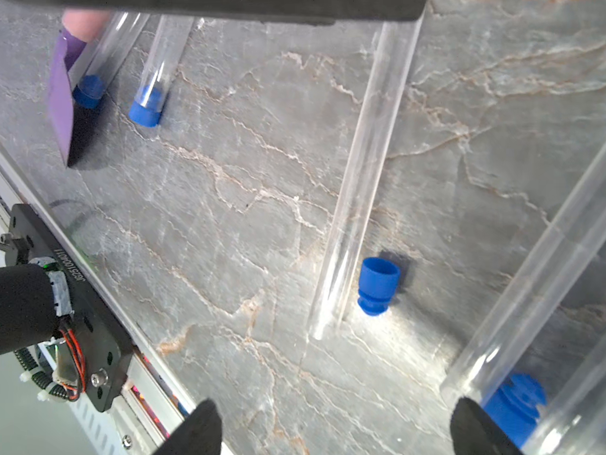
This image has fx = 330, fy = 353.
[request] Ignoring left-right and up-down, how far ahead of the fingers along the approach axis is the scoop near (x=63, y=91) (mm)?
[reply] 168mm
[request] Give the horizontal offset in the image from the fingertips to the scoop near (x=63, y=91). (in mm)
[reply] 178mm to the left
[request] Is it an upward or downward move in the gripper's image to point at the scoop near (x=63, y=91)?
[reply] Up
